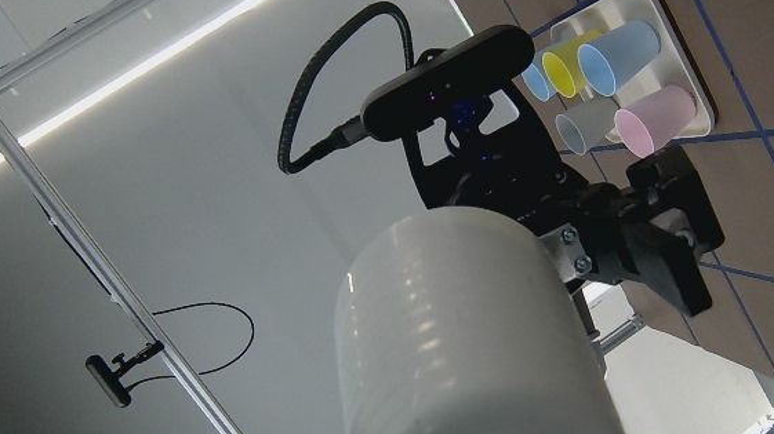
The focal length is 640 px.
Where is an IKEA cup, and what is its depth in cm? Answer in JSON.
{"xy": [611, 58], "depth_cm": 81.0}
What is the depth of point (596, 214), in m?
0.236
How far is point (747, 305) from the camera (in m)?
1.049
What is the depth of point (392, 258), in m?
0.162
